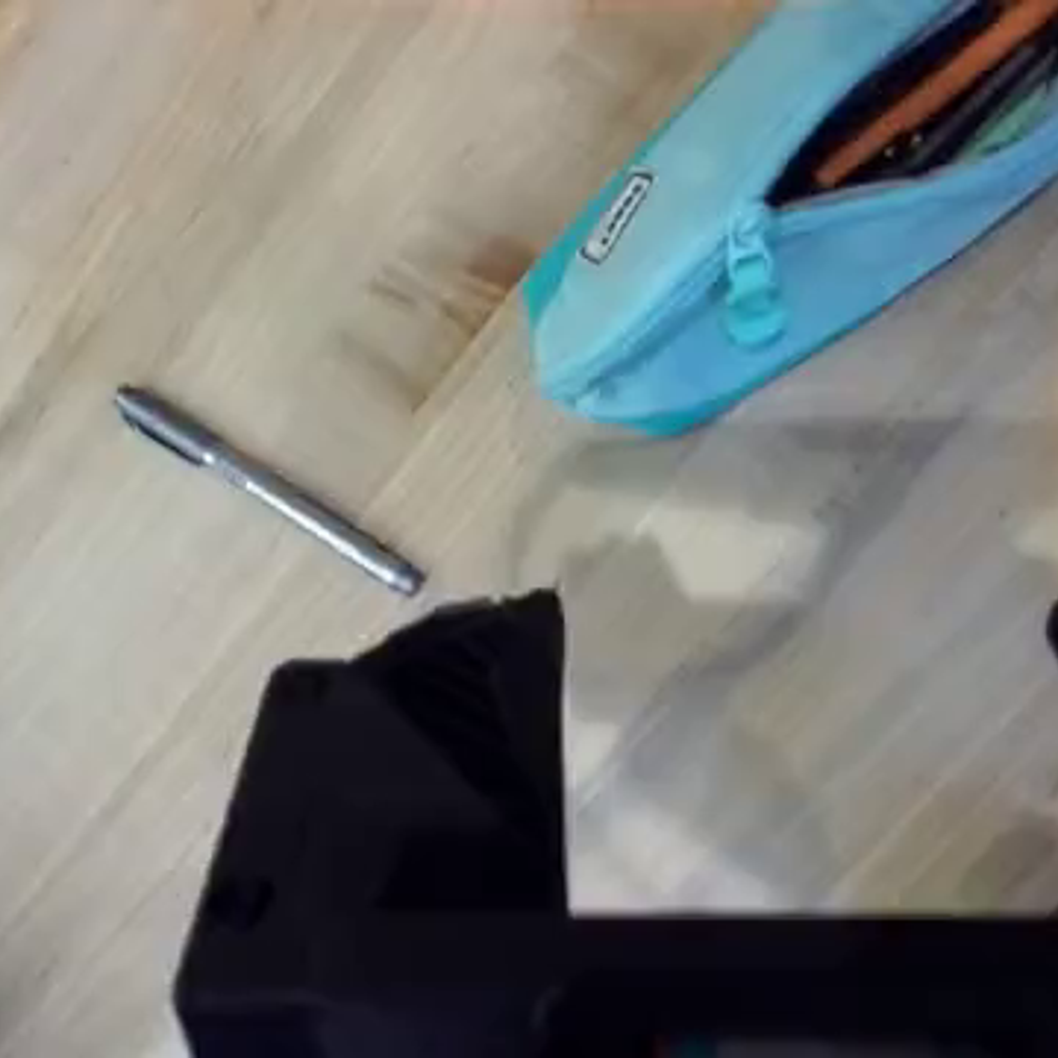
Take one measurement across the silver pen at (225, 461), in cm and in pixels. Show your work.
Physical size ≈ 14.3 cm
Endpoints: (116, 394), (421, 583)
Size in pixels = √((421 − 116)² + (583 − 394)²) = 359 px
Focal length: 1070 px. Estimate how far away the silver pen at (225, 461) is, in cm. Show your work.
Depth = focal length × physical size / size in pixels = 1070 × 14.3 / 359 = 42.6 cm
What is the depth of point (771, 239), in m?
0.301
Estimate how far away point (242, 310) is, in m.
0.417
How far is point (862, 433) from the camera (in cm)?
37.6
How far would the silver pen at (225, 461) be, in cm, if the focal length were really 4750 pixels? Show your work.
Depth = focal length × physical size / size in pixels = 4750 × 14.3 / 359 = 189.2 cm
